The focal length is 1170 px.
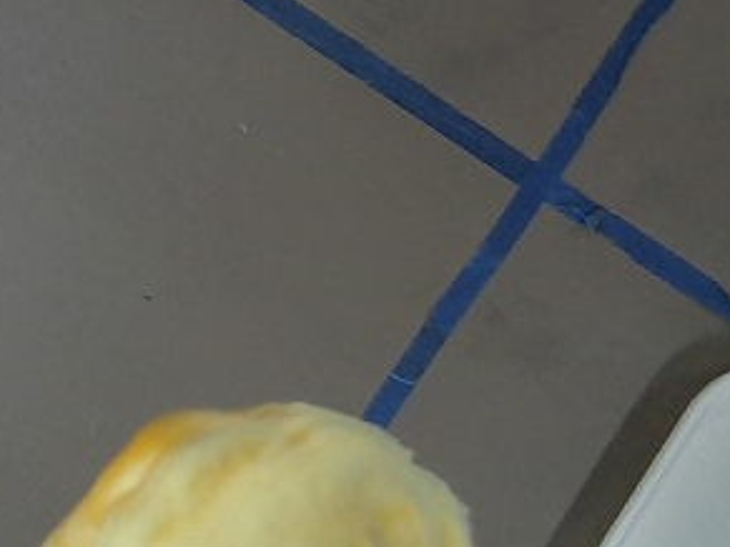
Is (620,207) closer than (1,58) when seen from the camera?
No

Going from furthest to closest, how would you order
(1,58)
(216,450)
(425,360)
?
(425,360), (1,58), (216,450)

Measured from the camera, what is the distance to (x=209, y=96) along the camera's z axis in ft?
1.34

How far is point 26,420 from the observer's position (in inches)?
16.09

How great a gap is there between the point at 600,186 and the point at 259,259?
0.12m

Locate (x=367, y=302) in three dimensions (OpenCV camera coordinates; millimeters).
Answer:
(1, 10, 420)

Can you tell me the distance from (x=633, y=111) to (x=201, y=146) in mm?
150

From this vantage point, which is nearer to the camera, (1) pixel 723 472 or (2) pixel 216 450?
(2) pixel 216 450

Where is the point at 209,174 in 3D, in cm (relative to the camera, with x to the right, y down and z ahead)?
(-5.5, -3.5, 41.0)

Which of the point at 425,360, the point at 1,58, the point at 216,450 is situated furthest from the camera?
the point at 425,360

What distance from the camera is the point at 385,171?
16.44 inches

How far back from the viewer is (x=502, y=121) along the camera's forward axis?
0.42 meters

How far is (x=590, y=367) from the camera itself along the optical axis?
43.1 cm

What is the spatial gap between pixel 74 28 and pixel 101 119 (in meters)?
0.03

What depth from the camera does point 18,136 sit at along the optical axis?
401mm

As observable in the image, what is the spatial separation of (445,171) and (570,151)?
44mm

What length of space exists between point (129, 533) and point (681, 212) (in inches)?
12.33

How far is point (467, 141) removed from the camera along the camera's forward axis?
0.42 m

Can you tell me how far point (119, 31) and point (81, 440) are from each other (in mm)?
145

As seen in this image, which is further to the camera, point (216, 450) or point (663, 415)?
point (663, 415)

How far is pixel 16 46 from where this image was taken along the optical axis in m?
0.40

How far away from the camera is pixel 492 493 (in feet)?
1.41

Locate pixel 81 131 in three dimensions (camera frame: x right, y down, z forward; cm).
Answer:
(-9.9, -5.0, 40.4)
